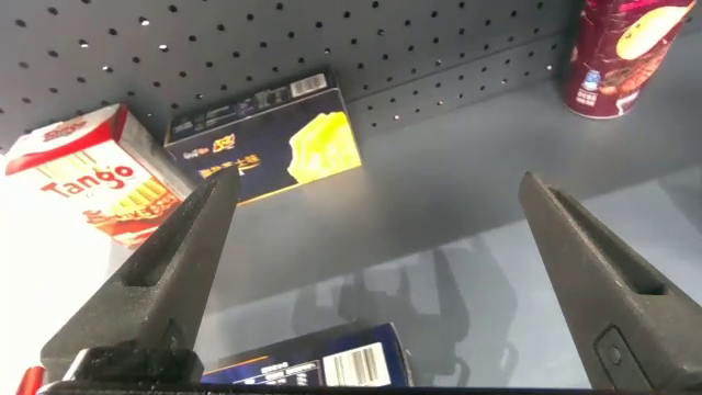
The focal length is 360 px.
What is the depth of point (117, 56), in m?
0.279
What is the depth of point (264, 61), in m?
0.314
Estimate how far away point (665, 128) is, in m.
0.335
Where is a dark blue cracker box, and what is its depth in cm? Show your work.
Position in the image: (276, 133)
Edge pixels: (181, 169), (347, 115)
Size in pixels = √((347 − 181)² + (169 − 115)²) = 175 px
Real size ≈ 16.0 cm
Distance = focal length × real size ÷ size in pixels = 360 × 16.0 ÷ 175 = 32.9 cm
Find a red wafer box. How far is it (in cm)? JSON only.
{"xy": [89, 160], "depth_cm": 28.5}
